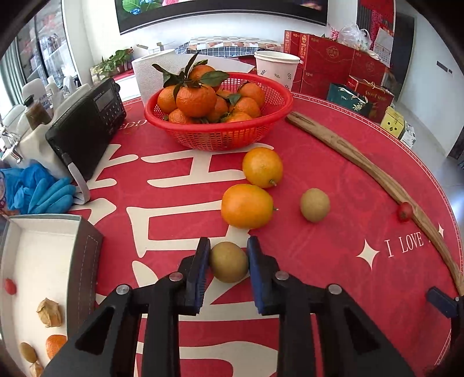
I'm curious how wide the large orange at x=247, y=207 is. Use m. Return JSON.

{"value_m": 0.036}

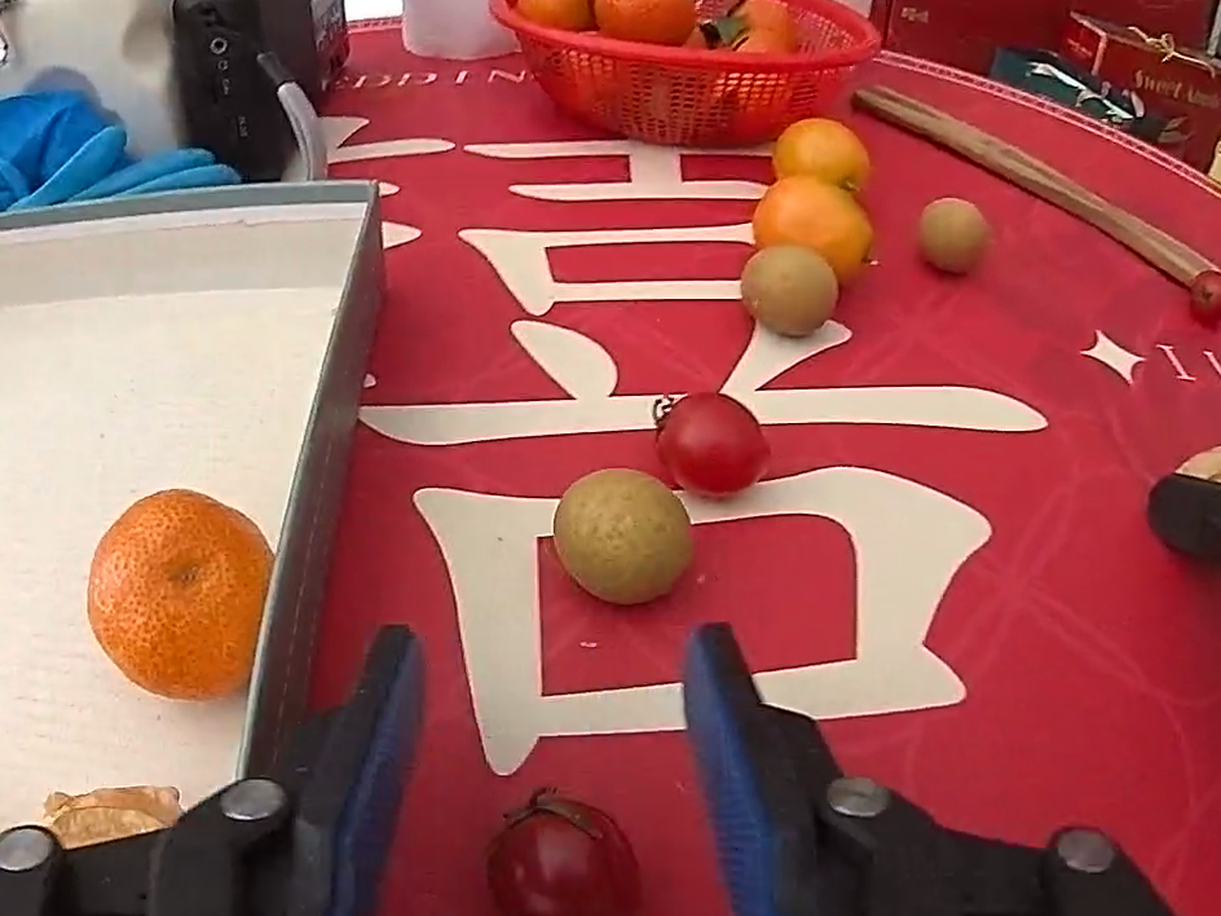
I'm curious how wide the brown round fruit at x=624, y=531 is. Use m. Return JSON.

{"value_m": 0.026}

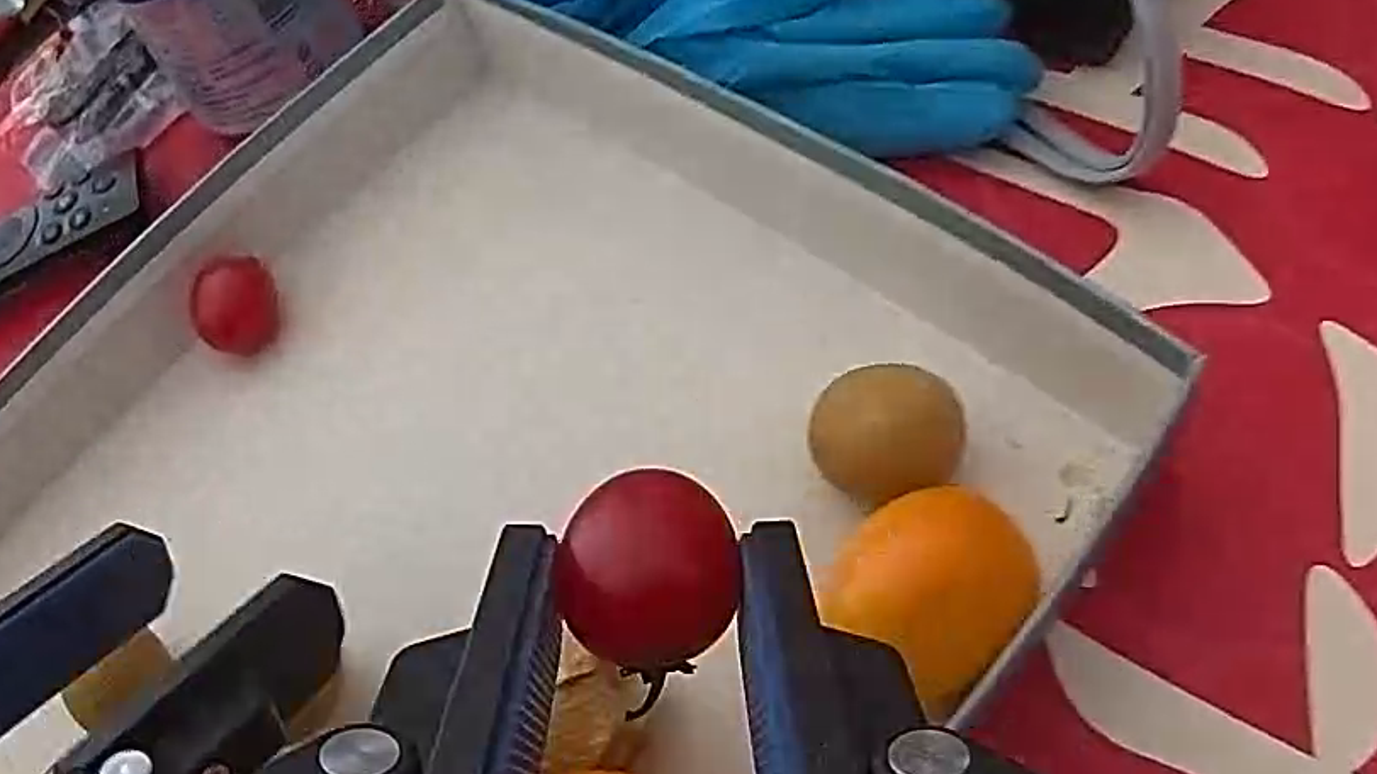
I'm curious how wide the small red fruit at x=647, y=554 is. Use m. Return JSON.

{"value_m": 0.022}

